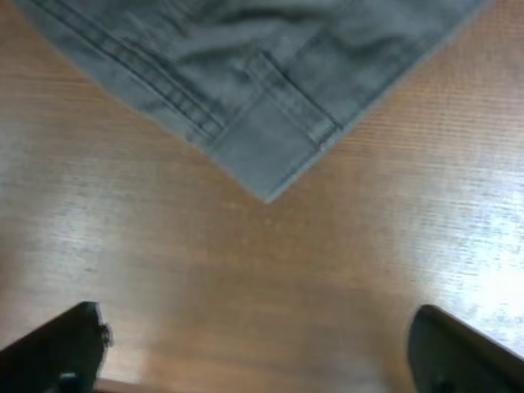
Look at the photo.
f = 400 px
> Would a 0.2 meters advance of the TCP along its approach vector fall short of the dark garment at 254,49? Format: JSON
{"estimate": false}
